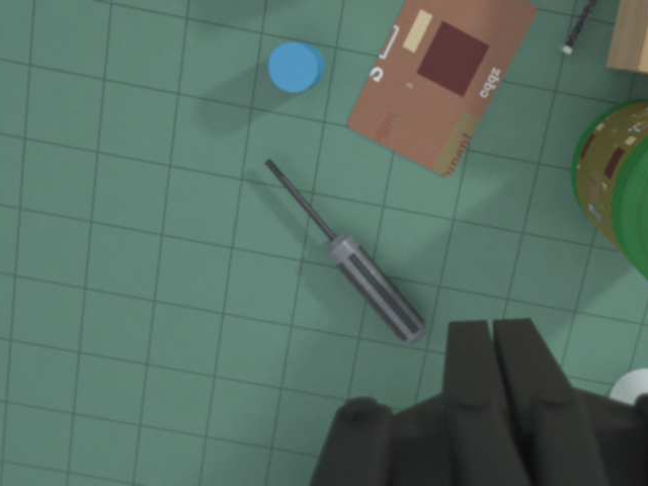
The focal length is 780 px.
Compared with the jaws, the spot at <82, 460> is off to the left.
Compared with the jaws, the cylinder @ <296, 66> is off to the left.
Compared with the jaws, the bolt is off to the right.
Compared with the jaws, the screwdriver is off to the left.
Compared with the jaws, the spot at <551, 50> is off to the right.
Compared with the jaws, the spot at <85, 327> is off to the left.
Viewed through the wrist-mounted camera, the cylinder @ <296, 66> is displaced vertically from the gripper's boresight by 2in up.
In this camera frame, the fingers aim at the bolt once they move up.
